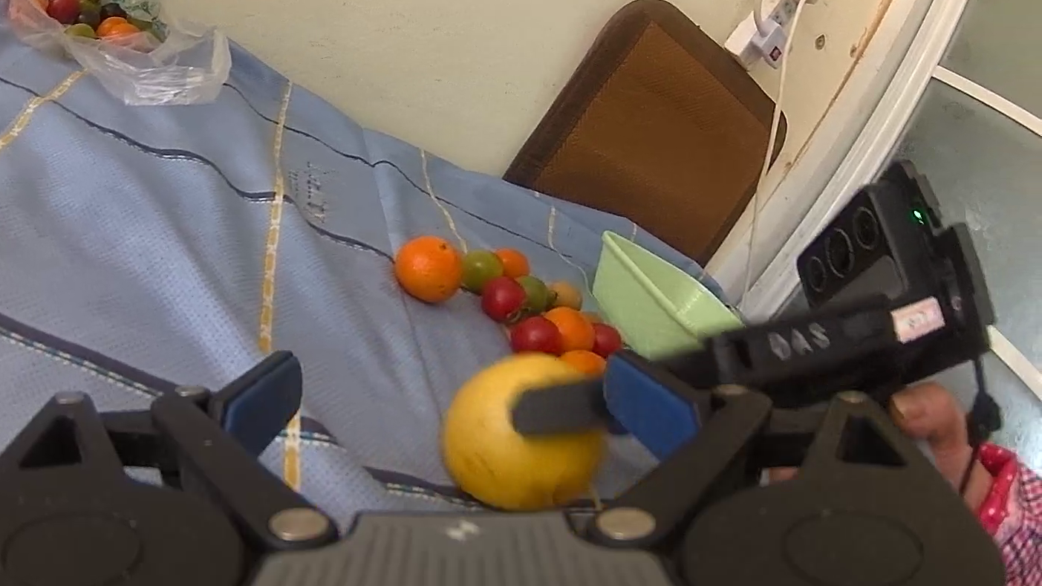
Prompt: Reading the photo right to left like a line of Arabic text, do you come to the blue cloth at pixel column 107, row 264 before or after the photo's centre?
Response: after

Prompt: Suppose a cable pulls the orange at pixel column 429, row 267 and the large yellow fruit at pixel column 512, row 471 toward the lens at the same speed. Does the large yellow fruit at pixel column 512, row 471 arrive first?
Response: yes

